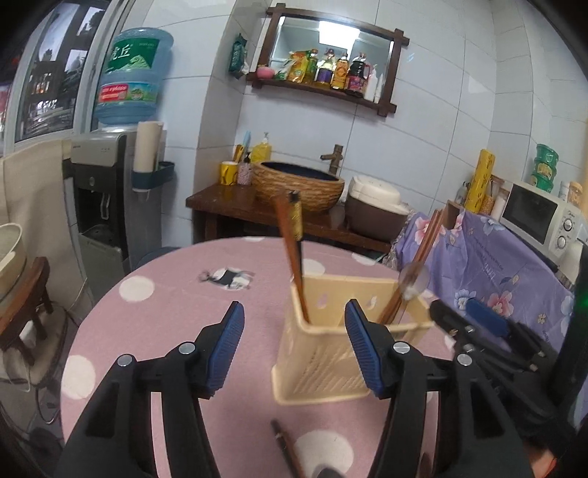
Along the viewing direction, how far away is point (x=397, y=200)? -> 707 millimeters
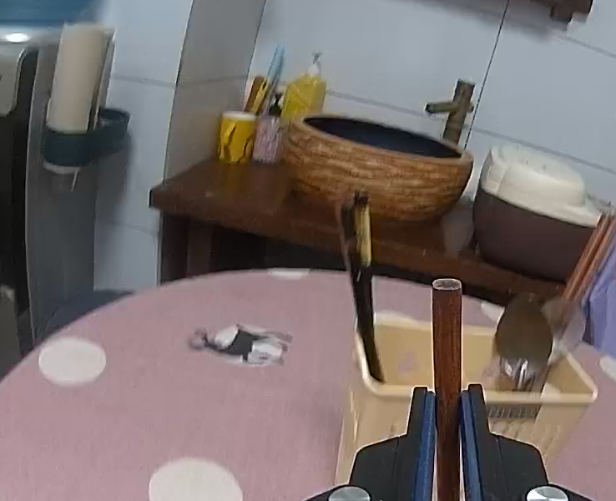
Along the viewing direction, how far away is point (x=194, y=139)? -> 1072 millimeters
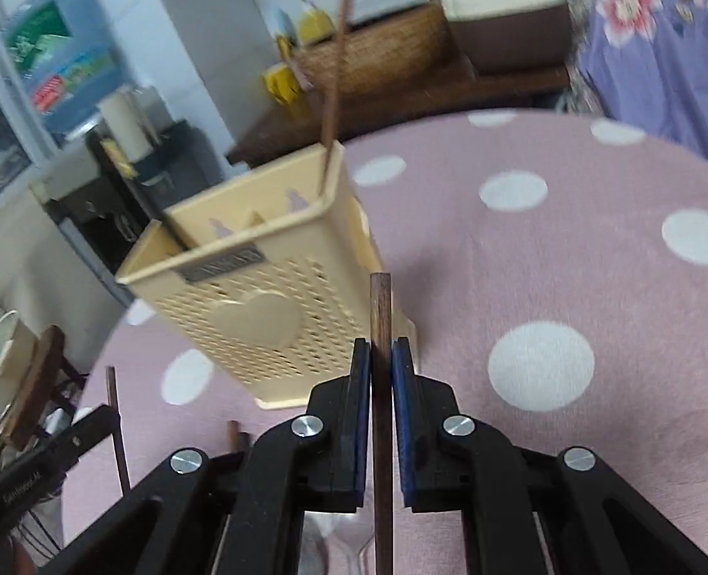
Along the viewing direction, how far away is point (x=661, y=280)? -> 223 millimeters
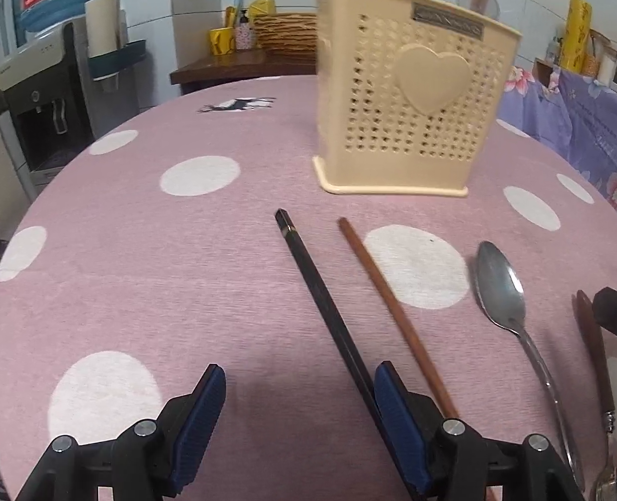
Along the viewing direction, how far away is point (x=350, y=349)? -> 135 millimeters
